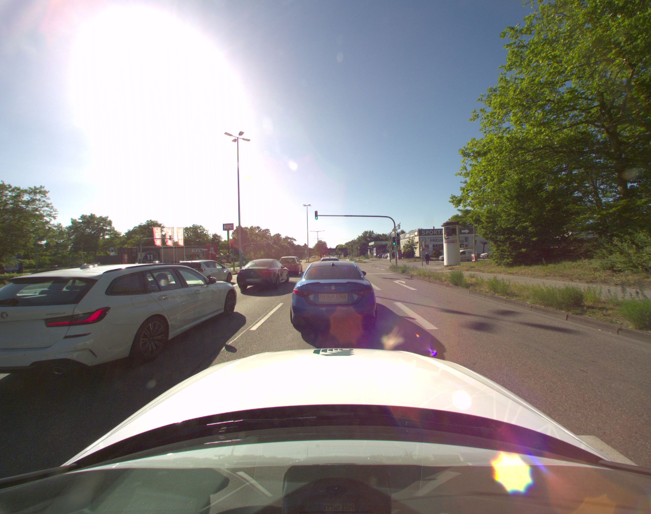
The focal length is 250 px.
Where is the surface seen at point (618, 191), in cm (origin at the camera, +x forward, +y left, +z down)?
(1147, -1405, -310)

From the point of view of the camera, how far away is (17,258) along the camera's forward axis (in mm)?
12231

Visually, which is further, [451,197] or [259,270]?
[451,197]

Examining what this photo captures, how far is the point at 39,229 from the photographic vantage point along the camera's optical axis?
73.6 feet

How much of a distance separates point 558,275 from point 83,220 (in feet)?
361

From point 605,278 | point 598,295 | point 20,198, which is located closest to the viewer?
point 598,295

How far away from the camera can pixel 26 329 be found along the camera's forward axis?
2735mm

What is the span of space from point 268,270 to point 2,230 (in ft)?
78.1

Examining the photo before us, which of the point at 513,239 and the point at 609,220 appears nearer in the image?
the point at 609,220

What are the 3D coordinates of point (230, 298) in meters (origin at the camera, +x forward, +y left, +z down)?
(6.61, 2.53, 1.09)

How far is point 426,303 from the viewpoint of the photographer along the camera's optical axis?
7.78 m

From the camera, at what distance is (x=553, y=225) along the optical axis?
1267 centimetres

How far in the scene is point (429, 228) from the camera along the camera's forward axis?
54.3m

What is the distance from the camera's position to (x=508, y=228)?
14705 millimetres

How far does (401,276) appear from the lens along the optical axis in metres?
17.8

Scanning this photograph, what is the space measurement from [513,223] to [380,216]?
12.1 metres

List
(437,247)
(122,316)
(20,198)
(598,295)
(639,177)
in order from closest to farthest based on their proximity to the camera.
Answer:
1. (122,316)
2. (598,295)
3. (639,177)
4. (20,198)
5. (437,247)

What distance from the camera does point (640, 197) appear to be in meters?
10.1

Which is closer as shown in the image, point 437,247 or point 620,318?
point 620,318

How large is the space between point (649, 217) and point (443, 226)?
1415 centimetres

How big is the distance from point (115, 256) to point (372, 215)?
6930 centimetres

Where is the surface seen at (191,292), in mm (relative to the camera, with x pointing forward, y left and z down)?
(4851, 2598, 685)

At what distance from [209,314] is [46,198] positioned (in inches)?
1147
